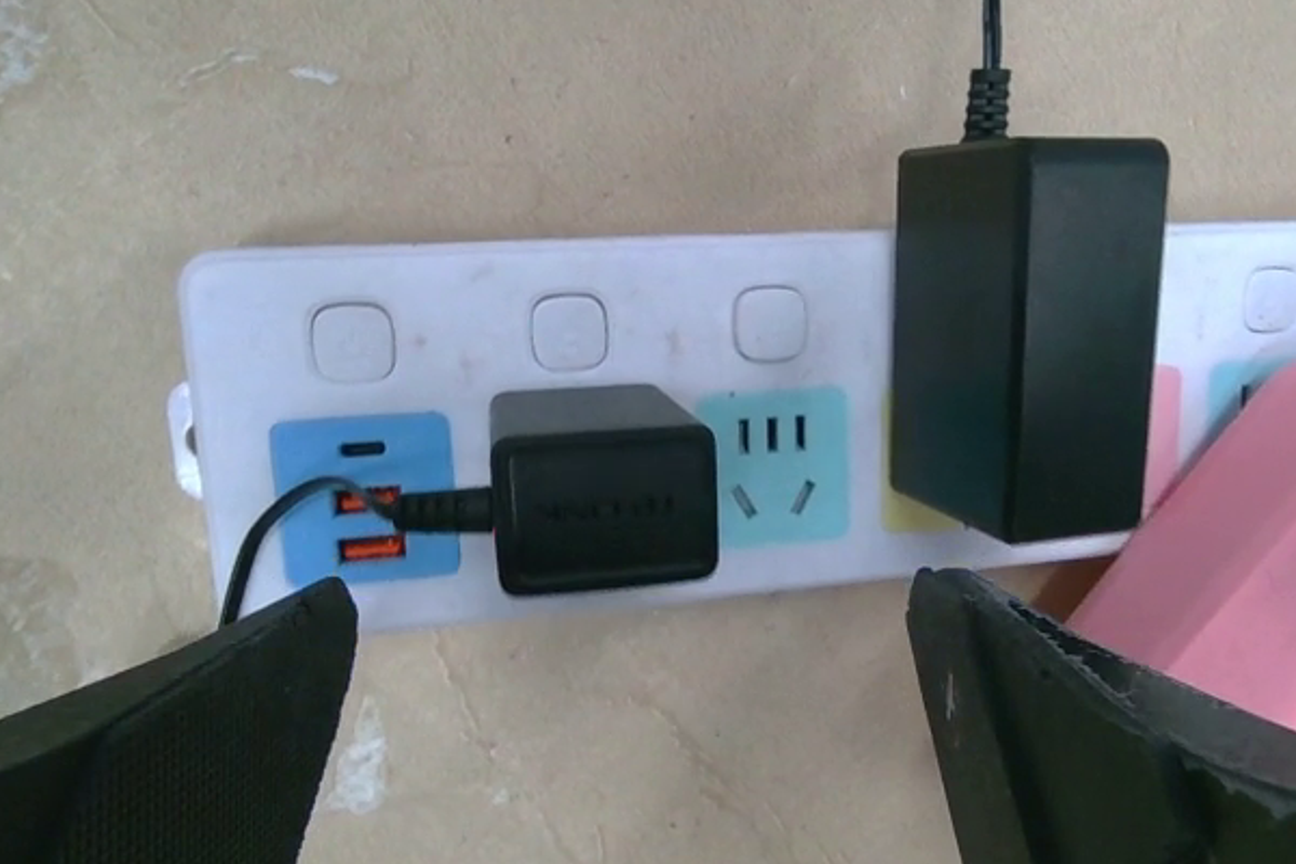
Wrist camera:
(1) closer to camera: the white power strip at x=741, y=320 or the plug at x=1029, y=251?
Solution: Looks like the plug.
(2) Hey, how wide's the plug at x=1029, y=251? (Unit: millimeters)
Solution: Looks like 50 millimeters.
